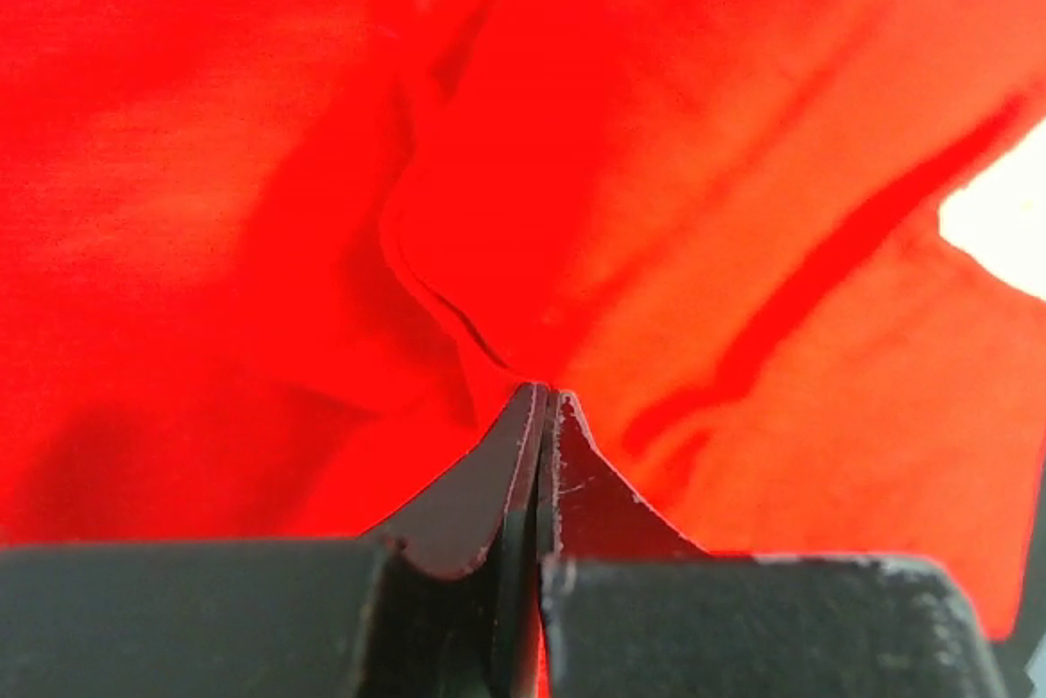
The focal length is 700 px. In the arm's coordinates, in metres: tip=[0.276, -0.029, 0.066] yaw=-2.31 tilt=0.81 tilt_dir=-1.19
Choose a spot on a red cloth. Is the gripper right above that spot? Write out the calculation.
Red cloth: at (384, 137)
Going straight down, the gripper lands at: (470, 349)
Error right in the picture ~ -0.022 m
Error up in the picture ~ 0.058 m
Picture right, in the arm's axes = (cos(yaw), sin(yaw)) = (cos(-2.31), sin(-2.31)) = (-0.674, -0.739)
Picture up, in the arm's axes = (-sin(yaw), cos(yaw)) = (0.739, -0.674)
Move = error right * picture right + error up * picture up = -0.022 * (-0.674, -0.739) + 0.058 * (0.739, -0.674) = (0.058, -0.023) m
Goal = tip + move = (0.276, -0.029) + (0.058, -0.023) = (0.334, -0.052) m
Distance to move = sqrt(0.058**2 + (-0.023)**2) = 0.062 m
Lined up (within 0.02 m)? 0.062 >= 0.02, so no
